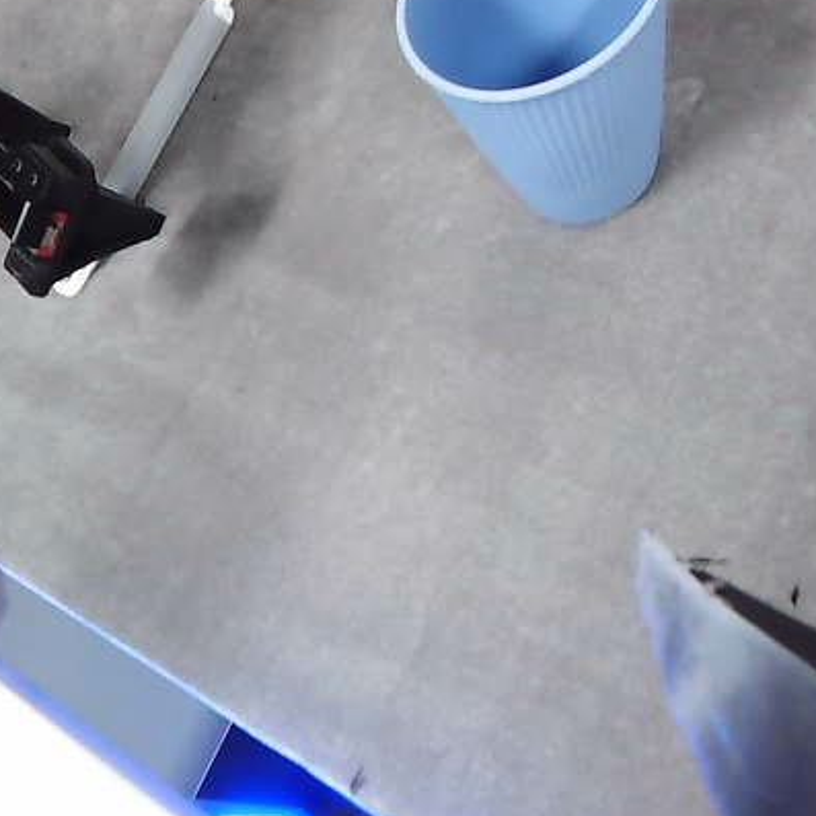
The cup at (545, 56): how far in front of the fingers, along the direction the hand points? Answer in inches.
10.3 in
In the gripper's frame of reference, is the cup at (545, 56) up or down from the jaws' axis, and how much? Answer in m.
0.064 m up
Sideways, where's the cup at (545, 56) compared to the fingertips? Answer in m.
0.082 m right
